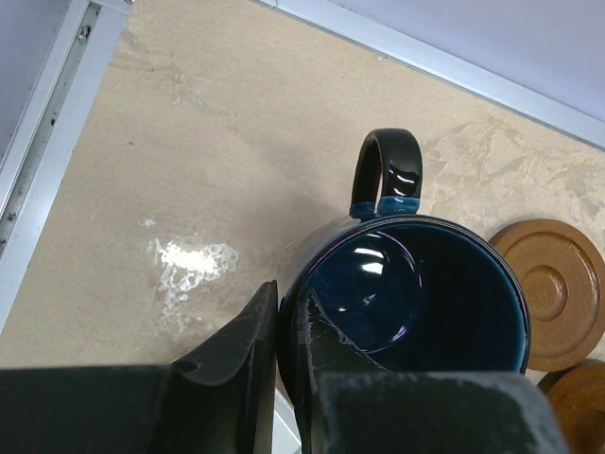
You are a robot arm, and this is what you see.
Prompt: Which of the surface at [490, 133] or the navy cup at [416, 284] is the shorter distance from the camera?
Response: The navy cup at [416, 284]

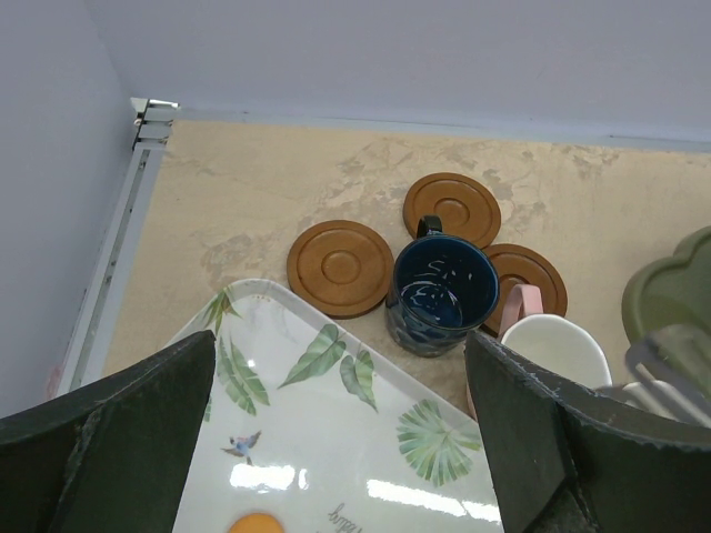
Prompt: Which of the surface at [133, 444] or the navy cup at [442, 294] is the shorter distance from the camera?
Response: The surface at [133, 444]

